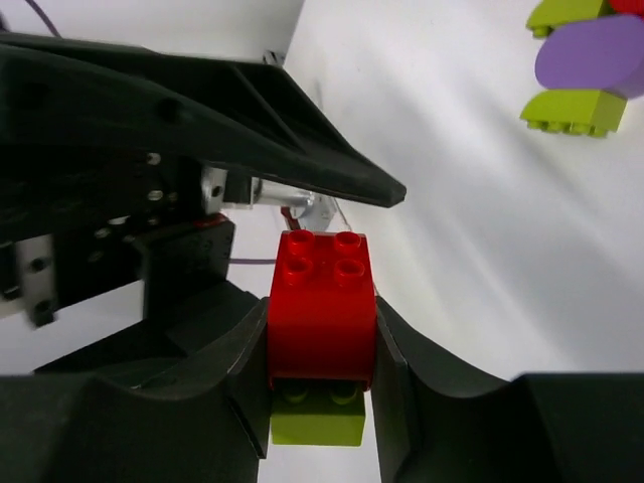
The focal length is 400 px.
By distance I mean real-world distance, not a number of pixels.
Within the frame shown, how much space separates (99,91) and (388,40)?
15.93 inches

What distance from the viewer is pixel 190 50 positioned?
73.6 cm

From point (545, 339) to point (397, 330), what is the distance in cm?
22.2

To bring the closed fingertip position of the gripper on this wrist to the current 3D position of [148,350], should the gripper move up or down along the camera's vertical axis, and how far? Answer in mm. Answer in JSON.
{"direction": "down", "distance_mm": 23}

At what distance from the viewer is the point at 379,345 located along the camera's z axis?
0.347 feet

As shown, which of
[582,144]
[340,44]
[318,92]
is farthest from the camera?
[318,92]

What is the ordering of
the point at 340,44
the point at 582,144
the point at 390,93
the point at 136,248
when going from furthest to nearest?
the point at 340,44, the point at 390,93, the point at 582,144, the point at 136,248

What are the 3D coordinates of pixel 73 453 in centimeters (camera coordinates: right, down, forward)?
(-2.1, 1.7, 3.3)

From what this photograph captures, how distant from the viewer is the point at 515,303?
0.298 meters

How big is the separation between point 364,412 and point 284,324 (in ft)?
0.124

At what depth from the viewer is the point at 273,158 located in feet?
0.415

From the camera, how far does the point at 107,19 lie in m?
0.656

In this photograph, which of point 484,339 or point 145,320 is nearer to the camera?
point 145,320

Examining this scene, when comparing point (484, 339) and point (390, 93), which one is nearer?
point (484, 339)

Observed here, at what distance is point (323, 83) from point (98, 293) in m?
0.479

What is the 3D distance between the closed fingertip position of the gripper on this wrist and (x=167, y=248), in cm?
7.8

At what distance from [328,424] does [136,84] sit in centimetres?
11.4

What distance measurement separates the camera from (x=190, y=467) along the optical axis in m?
0.058

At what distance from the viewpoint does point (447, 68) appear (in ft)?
1.191

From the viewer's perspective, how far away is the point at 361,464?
45.7 cm

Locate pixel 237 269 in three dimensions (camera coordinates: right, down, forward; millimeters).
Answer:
(-207, 52, 897)

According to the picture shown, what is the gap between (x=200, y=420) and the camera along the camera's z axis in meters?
0.054

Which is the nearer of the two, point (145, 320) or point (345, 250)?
point (345, 250)

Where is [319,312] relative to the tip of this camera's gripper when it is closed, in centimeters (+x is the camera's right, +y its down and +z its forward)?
(0.0, -0.2, -3.3)

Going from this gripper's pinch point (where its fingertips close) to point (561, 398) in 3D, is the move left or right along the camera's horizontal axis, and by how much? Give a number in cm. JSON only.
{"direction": "right", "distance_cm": 2.2}

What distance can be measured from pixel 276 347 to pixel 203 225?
0.099 m

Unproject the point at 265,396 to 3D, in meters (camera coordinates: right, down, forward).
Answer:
(-0.017, 0.041, 0.107)
